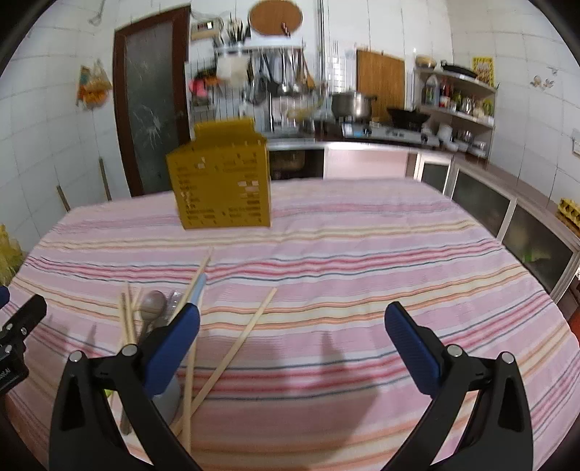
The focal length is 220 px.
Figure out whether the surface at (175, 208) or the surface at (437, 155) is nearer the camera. the surface at (175, 208)
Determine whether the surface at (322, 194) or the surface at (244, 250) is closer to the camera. the surface at (244, 250)
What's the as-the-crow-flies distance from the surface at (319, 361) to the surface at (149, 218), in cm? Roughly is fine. 39 cm
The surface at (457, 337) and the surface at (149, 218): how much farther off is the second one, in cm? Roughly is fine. 22 cm
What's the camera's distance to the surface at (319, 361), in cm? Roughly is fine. 16 cm
